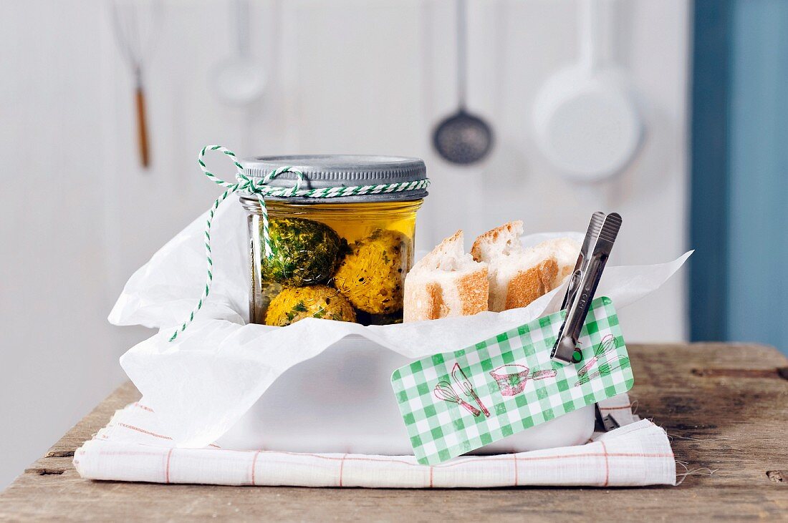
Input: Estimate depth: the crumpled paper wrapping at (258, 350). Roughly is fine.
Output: 54 cm
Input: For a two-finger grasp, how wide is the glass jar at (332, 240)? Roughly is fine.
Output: 11 cm
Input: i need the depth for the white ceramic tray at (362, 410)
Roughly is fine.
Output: 55 cm
